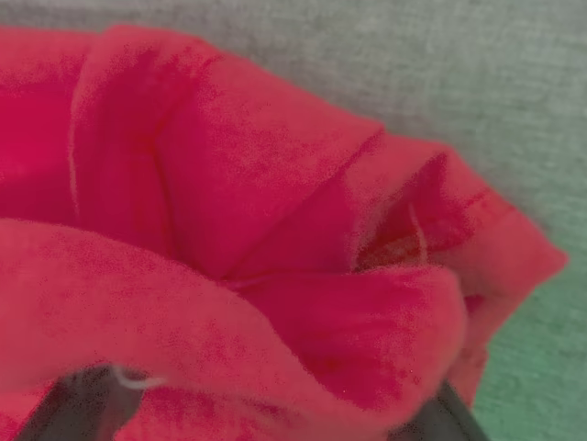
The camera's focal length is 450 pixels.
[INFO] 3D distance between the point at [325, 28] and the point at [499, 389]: 7.7 cm
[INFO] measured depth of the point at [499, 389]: 9.5 cm
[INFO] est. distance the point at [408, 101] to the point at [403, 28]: 1.3 cm
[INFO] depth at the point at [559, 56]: 8.0 cm
